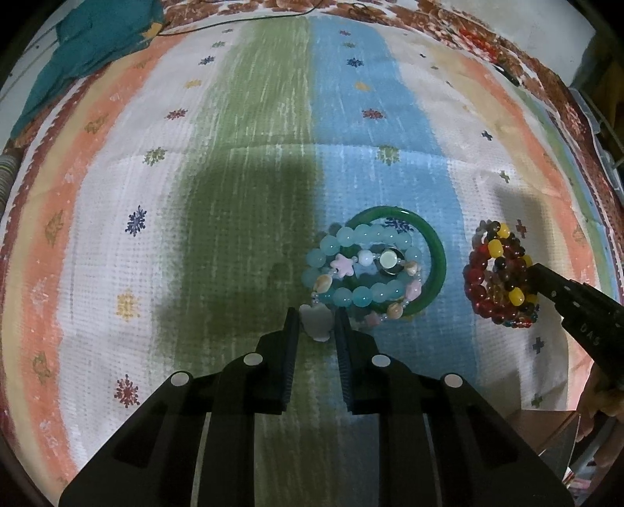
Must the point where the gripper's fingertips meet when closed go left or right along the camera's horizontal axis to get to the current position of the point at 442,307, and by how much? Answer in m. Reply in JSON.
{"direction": "right", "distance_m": 0.085}

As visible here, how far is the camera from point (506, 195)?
178 mm

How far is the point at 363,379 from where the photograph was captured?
2.79 inches

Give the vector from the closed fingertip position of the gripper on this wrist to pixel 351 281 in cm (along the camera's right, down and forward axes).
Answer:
(2.1, -2.1, 1.0)

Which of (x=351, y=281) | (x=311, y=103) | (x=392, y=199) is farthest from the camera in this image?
(x=311, y=103)

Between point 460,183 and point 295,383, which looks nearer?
point 295,383

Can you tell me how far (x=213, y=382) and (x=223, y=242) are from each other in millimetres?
89

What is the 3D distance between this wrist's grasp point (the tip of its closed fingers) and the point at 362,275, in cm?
3.9

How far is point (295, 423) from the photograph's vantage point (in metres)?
0.108

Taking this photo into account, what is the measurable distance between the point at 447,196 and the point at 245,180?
15.4 cm

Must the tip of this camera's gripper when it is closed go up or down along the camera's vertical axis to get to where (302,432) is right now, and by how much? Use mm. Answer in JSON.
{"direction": "down", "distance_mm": 62}

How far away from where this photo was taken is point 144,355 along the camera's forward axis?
10.8 cm

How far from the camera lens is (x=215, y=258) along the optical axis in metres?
0.133

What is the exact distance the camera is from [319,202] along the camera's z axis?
0.509 feet

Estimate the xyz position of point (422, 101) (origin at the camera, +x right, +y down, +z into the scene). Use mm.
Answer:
(119, -175, 208)

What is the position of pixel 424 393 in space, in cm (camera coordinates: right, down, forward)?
(3.6, 4.5, 6.4)

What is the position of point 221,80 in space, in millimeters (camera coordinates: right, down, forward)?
(-100, -187, 188)

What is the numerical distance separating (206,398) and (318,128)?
193mm

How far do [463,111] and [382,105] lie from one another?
124 mm

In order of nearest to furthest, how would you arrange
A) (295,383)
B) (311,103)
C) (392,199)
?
(295,383) → (392,199) → (311,103)

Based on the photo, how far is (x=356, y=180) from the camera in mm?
164

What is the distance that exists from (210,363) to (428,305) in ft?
0.452

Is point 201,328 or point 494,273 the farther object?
point 494,273

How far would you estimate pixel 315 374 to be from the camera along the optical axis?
12.0 cm

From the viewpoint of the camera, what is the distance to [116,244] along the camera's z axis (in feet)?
0.412

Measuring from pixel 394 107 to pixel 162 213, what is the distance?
0.227m

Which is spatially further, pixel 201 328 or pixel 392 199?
pixel 392 199
